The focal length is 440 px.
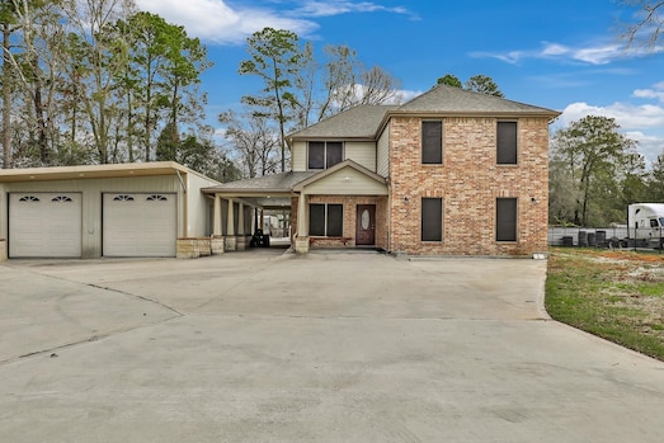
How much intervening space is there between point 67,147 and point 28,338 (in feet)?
74.2

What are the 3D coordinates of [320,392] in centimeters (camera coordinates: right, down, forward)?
(-9, 137, 350)

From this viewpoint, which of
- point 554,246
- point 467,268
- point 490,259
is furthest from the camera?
point 554,246

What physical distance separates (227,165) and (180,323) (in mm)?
33318

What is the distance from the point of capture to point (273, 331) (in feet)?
18.0

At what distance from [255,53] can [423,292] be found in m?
28.0

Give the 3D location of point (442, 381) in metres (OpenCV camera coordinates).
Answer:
(0.95, 1.38, 3.83)

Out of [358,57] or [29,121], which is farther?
[358,57]

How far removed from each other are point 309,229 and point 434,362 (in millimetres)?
16150

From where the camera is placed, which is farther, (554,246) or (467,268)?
(554,246)

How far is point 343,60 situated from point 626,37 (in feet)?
96.6

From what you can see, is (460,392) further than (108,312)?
No

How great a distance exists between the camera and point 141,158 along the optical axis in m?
30.0

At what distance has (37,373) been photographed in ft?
12.6

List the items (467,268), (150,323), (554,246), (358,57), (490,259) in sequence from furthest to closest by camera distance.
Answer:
(358,57) → (554,246) → (490,259) → (467,268) → (150,323)

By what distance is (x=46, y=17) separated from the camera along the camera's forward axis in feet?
74.3

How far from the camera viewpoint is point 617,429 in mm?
2965

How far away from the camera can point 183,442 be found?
2639mm

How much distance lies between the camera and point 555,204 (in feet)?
123

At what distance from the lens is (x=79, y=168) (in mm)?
15227

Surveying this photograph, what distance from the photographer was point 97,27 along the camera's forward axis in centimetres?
2434

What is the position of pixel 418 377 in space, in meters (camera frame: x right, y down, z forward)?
(0.76, 1.38, 3.92)

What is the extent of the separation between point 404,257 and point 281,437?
1421cm
